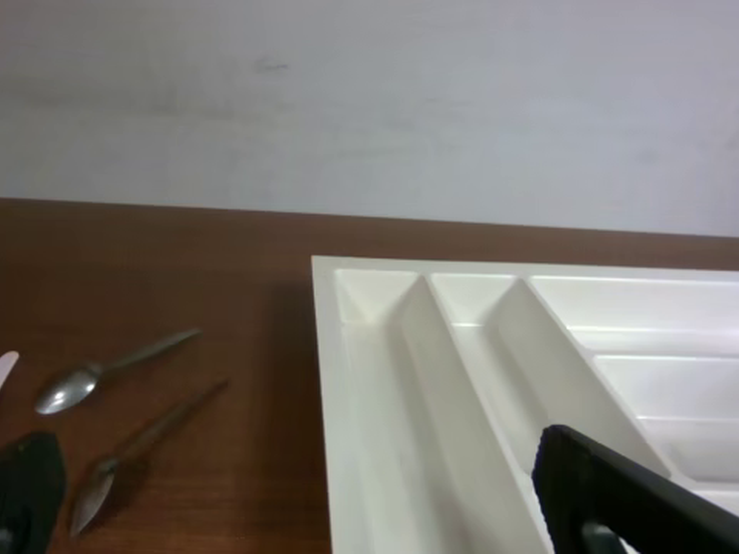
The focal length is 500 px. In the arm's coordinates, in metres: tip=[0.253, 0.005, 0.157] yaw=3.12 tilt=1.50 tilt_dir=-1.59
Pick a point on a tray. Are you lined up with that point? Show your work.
Tray: pixel (642, 391)
Where the gripper would land, going straight down: below the image
Error right in the image ~ 0.245 m
Error up in the image ~ 0.194 m
Image right, in the arm's axes = (cos(yaw), sin(yaw)) = (cos(3.12), sin(3.12)) = (-1.000, 0.022)
Image up, in the arm's axes = (-sin(yaw), cos(yaw)) = (-0.022, -1.000)
Move = error right * image right + error up * image up = 0.245 * (-1.000, 0.022) + 0.194 * (-0.022, -1.000) = (-0.249, -0.189) m
New position = tip + move = (0.253, 0.005) + (-0.249, -0.189) = (0.004, -0.184) m
Length of the move = sqrt((-0.249)**2 + (-0.189)**2) = 0.313 m
Lined up (within 0.02 m)? 0.313 >= 0.02, so no
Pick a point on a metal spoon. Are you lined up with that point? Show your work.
Metal spoon: pixel (74, 385)
Where the gripper would land, going straight down: below the image
Error right in the image ~ -0.141 m
Error up in the image ~ 0.181 m
Image right, in the arm's axes = (cos(yaw), sin(yaw)) = (cos(3.12), sin(3.12)) = (-1.000, 0.022)
Image up, in the arm's axes = (-sin(yaw), cos(yaw)) = (-0.022, -1.000)
Move = error right * image right + error up * image up = -0.141 * (-1.000, 0.022) + 0.181 * (-0.022, -1.000) = (0.137, -0.184) m
New position = tip + move = (0.253, 0.005) + (0.137, -0.184) = (0.390, -0.179) m
Length of the move = sqrt(0.137**2 + (-0.184)**2) = 0.229 m
Lined up (within 0.02 m)? 0.229 >= 0.02, so no
